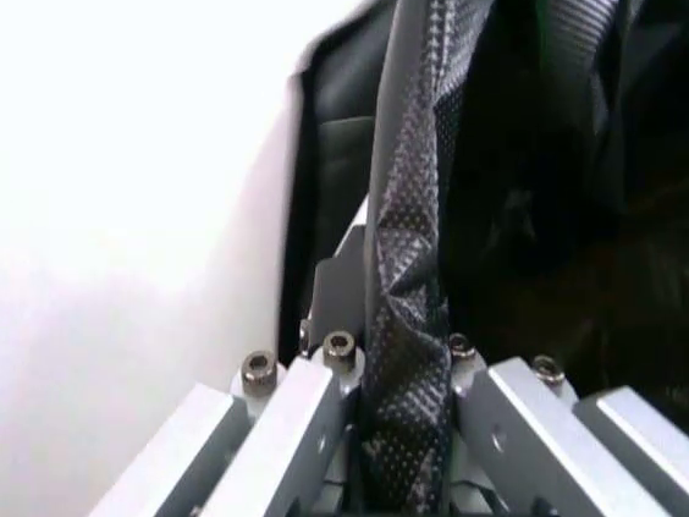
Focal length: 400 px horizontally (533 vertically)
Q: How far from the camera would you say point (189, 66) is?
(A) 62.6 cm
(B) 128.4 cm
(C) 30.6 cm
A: C
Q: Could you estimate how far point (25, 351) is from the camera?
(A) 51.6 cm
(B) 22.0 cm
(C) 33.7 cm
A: C
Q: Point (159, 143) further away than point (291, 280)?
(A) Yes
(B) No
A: B
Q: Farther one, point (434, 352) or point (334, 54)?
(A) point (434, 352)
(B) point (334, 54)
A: B
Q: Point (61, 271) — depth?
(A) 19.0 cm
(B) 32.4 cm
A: B
